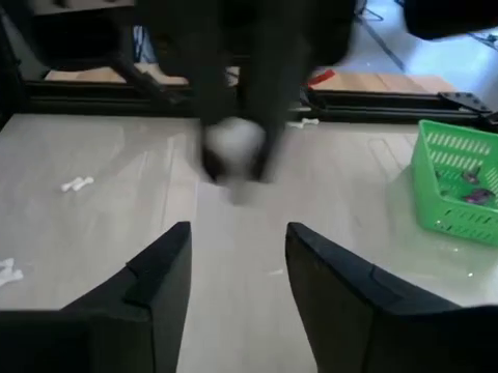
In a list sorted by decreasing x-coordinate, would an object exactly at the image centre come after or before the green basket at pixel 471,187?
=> After.
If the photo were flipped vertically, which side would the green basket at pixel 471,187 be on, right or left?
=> Right.
